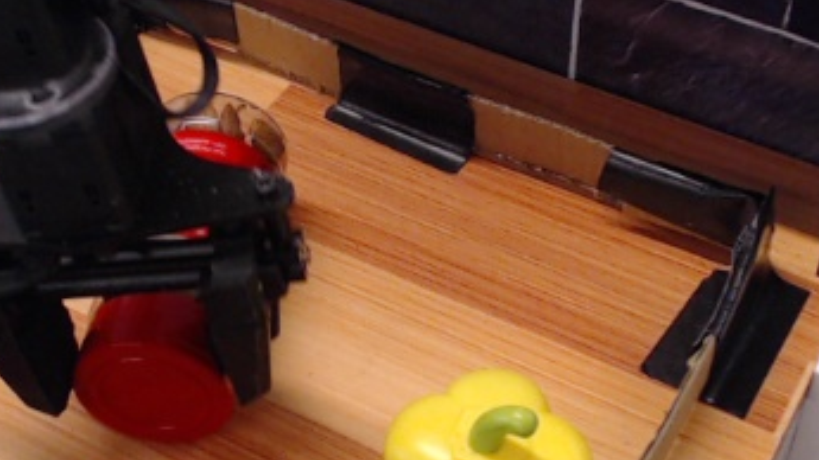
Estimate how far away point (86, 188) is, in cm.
33.4
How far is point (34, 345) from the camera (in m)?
0.384
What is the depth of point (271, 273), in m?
0.360
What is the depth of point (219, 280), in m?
0.351
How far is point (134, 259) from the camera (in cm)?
36.5
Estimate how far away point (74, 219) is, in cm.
34.1
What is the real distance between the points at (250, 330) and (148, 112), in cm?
6.0
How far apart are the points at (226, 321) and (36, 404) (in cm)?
6.9
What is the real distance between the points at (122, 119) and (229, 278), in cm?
4.6
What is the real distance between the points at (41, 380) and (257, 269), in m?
0.075
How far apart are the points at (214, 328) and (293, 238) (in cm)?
3.0
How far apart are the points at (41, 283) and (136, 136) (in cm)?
4.8
